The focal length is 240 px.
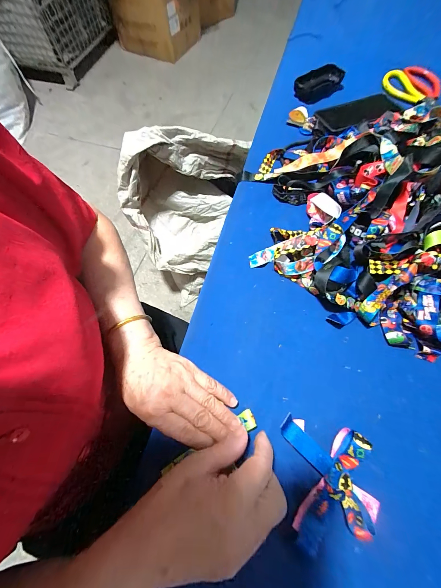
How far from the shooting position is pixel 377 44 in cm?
88.1

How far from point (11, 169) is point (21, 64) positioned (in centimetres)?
264.3

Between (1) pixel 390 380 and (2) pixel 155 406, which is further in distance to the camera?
(1) pixel 390 380

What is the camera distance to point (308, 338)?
0.326m

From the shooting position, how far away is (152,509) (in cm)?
19.3

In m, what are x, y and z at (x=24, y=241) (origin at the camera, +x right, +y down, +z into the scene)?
(-0.150, -0.040, 0.184)

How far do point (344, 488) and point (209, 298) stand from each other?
0.260m

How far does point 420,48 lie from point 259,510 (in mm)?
1516

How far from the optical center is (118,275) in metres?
0.329

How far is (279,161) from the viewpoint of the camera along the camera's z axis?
0.452 m

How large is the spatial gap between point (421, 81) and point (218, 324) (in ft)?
2.256

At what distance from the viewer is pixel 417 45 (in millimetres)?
907

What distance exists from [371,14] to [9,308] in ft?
4.511

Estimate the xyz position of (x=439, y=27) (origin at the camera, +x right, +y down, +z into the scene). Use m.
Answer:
(0.787, -0.959, 0.870)

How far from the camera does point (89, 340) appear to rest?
0.236 meters

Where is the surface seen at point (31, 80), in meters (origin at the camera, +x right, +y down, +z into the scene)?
(-1.463, -1.649, 1.867)

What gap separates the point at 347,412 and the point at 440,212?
29.4 cm

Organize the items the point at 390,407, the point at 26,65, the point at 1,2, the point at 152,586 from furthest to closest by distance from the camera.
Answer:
the point at 26,65
the point at 1,2
the point at 390,407
the point at 152,586

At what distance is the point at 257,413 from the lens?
0.959 feet

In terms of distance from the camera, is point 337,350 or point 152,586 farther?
point 337,350

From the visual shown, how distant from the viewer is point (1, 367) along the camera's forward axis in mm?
169

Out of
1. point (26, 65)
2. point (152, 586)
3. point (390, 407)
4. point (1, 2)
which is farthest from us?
point (26, 65)
